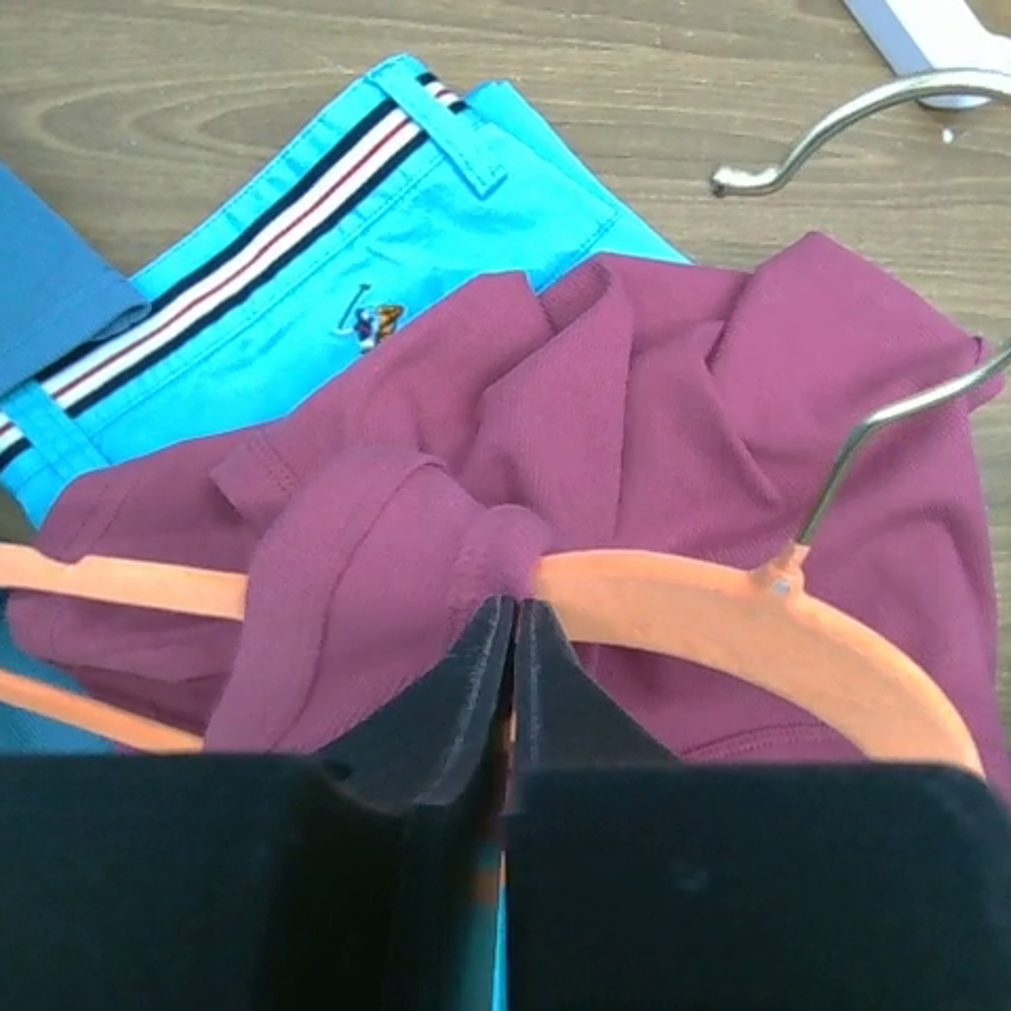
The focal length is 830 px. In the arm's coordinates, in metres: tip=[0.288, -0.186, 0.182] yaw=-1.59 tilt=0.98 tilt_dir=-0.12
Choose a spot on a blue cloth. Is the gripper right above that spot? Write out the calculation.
Blue cloth: at (413, 190)
Where the gripper would land: (468, 608)
Gap right in the picture: about -0.023 m
Gap up in the picture: about 0.142 m
Picture right, in the arm's axes = (cos(yaw), sin(yaw)) = (cos(-1.59), sin(-1.59)) = (-0.019, -1.000)
Picture up, in the arm's axes = (-sin(yaw), cos(yaw)) = (1.000, -0.019)
Move = gap right * picture right + gap up * picture up = -0.023 * (-0.019, -1.000) + 0.142 * (1.000, -0.019) = (0.142, 0.020) m
Target = tip + move = (0.288, -0.186) + (0.142, 0.020) = (0.430, -0.166) m
Distance to move = sqrt(0.142^2 + 0.020^2) = 0.143 m
Lined up (within 0.02 m)? 0.143 >= 0.02, so no
